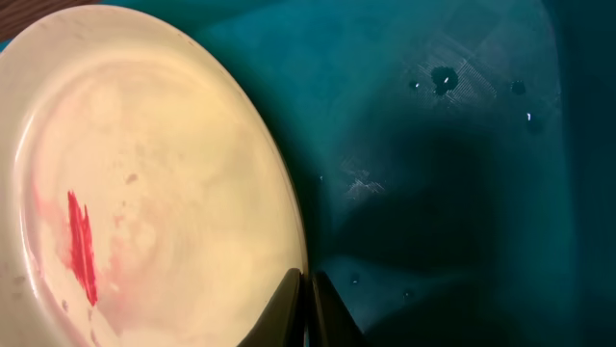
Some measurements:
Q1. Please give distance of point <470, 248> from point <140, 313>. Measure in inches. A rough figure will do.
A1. about 6 inches

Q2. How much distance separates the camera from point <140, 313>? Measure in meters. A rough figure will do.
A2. about 0.15 meters

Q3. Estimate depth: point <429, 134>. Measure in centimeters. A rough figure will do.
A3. about 10 centimeters

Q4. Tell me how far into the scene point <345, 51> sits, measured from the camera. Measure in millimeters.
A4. about 103 millimeters

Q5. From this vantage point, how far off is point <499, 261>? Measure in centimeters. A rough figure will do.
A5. about 9 centimeters

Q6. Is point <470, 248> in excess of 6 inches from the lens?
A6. no

